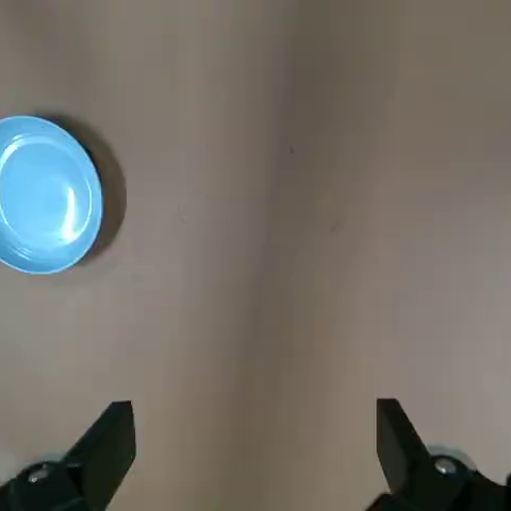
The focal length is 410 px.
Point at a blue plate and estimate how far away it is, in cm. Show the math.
Position in the image: (32, 196)
Edge pixels: (31, 117), (31, 273)
Span in pixels = 273 - 117 = 156 px
Physical span ~ 19.8 cm
Depth = focal length * physical span / span in pixels = 410 * 19.8 / 156 = 52.0 cm
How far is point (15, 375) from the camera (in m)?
0.603
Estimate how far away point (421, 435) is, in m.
0.520
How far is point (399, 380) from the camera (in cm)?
51.1
